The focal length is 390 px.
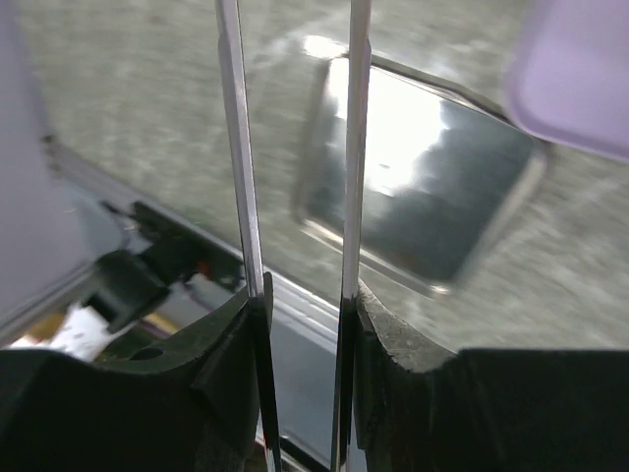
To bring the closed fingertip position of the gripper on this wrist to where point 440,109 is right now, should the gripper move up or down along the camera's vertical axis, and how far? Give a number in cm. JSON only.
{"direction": "up", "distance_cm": 11.2}

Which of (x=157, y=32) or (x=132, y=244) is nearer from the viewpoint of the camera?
(x=157, y=32)

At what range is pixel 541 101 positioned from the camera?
25.3 cm

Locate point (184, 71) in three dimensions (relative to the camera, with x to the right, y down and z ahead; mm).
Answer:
(-141, -167, 394)

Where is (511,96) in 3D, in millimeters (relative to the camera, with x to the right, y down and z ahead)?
(127, -92, 257)

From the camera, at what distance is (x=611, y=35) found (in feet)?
0.721

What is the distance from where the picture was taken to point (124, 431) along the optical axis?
4.8cm

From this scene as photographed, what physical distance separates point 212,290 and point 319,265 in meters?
0.228

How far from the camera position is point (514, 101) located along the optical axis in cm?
25.7

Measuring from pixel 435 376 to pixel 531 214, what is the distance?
0.996 feet

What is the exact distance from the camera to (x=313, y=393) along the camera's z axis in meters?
0.629

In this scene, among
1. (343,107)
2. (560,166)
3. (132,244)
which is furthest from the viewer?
(132,244)

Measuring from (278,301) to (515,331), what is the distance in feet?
0.968

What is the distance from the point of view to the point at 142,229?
1.953 ft

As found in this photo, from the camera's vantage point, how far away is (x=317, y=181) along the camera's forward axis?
1.265ft

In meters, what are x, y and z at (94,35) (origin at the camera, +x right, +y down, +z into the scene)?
(-0.254, -0.222, 0.428)

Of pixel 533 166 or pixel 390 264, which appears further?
pixel 390 264

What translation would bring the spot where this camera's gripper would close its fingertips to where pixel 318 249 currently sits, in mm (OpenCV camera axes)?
(2, -1, 290)

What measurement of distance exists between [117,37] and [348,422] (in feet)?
1.507

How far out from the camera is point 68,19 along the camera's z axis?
434mm

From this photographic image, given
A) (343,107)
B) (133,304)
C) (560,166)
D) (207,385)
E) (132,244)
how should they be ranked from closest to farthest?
(207,385) < (560,166) < (343,107) < (133,304) < (132,244)

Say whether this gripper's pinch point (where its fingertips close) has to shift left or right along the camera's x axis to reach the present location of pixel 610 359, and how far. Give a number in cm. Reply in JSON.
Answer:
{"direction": "right", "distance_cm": 3.0}

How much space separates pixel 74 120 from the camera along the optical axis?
1.771 ft

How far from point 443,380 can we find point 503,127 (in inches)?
11.03

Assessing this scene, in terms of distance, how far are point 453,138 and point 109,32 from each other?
381 mm

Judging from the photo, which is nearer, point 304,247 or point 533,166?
point 533,166

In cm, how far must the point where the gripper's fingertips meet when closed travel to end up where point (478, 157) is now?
20.8
